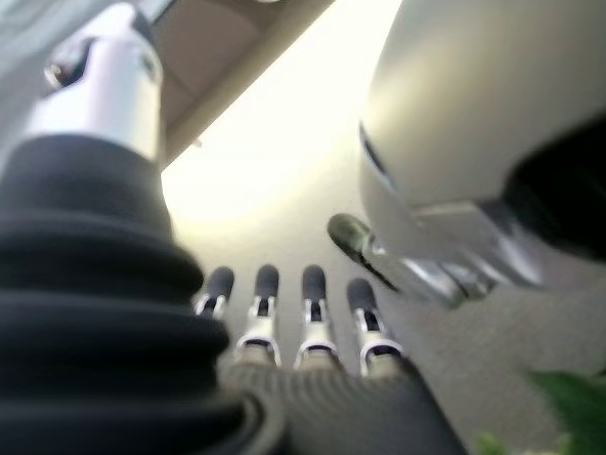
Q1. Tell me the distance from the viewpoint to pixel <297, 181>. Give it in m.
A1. 0.691 m

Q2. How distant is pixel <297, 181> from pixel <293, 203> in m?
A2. 0.048 m

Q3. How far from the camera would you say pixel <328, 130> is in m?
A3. 0.691 m

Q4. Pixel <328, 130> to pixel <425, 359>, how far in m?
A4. 0.474 m

